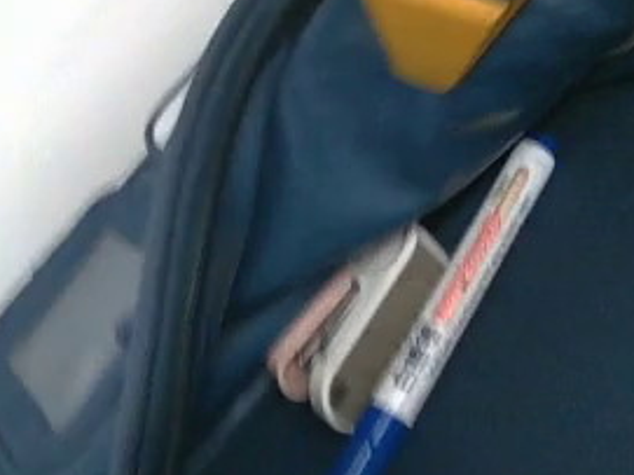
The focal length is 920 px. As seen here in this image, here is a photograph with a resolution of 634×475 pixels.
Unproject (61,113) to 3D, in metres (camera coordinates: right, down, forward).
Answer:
(-0.180, -0.088, 0.646)

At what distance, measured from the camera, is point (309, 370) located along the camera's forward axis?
26.6cm

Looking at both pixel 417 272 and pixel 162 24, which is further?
pixel 162 24

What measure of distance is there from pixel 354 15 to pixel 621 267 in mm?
102

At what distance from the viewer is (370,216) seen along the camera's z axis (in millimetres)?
245

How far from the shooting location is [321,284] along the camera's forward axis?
263 mm

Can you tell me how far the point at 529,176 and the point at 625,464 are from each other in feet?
0.298

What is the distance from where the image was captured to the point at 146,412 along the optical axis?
0.219 m

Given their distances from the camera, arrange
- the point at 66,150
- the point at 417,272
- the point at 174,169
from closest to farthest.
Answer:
the point at 174,169
the point at 417,272
the point at 66,150

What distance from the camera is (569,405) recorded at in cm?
23.6

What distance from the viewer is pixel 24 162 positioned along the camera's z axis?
64.1cm

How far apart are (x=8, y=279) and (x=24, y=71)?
0.492ft

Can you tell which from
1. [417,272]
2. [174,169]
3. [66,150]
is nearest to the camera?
[174,169]

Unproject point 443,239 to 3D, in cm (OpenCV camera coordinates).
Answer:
(3.9, 0.1, 28.1)

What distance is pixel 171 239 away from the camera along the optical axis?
0.703 feet

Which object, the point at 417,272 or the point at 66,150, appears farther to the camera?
the point at 66,150

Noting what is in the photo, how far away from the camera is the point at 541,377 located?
244 millimetres

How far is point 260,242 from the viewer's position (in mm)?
247

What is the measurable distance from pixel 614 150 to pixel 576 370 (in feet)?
0.235

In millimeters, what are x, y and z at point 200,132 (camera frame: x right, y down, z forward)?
(-27, -25, 213)

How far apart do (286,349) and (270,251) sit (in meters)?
0.033

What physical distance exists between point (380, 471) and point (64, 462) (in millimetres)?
155
